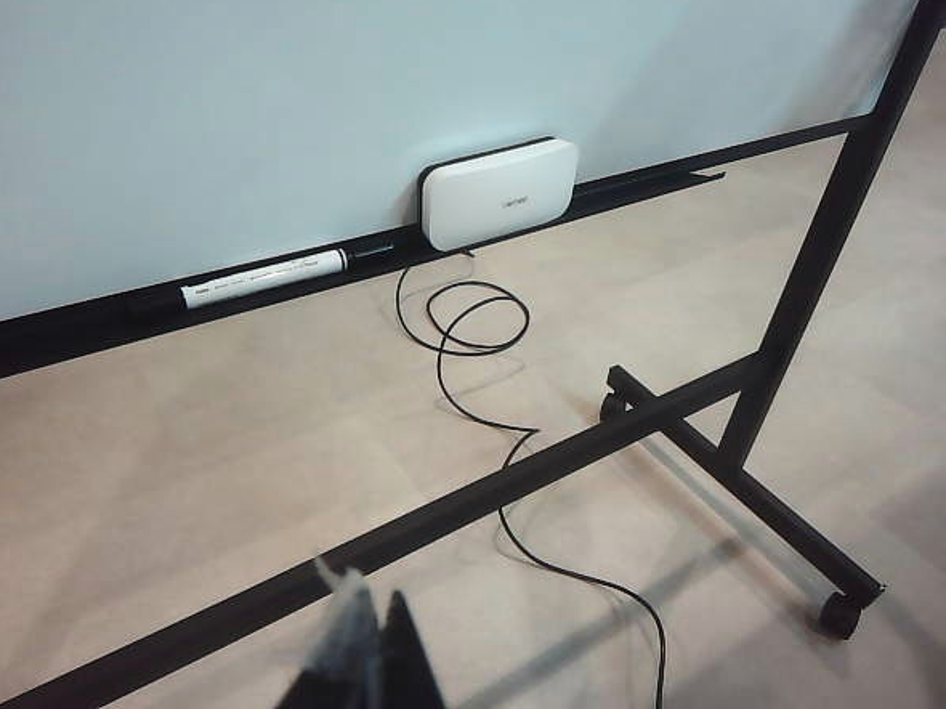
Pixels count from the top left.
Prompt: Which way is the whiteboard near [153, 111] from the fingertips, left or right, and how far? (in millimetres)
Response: left: 152 mm

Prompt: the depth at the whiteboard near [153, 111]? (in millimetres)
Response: 393 mm

